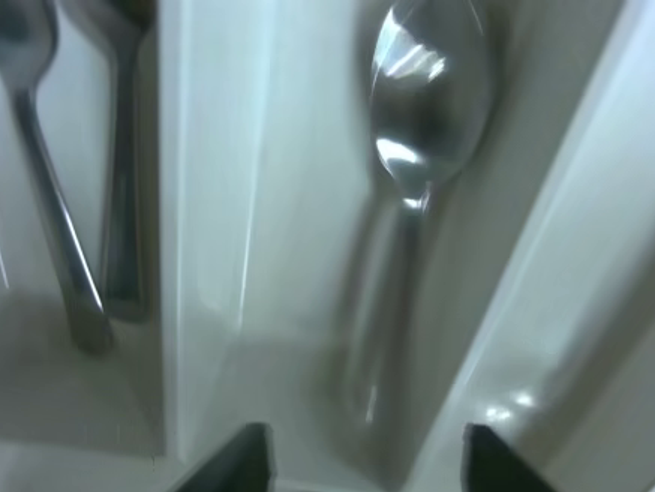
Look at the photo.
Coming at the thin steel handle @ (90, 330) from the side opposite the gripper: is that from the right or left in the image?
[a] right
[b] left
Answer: b
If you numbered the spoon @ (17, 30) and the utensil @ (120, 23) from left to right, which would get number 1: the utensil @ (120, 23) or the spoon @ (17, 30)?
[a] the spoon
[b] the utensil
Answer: a
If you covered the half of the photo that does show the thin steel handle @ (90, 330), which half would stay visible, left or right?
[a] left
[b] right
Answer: b
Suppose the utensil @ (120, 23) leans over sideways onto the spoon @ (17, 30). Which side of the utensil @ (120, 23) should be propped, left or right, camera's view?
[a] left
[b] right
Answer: a
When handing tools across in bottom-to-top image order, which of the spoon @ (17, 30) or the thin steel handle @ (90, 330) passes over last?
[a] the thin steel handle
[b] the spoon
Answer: b
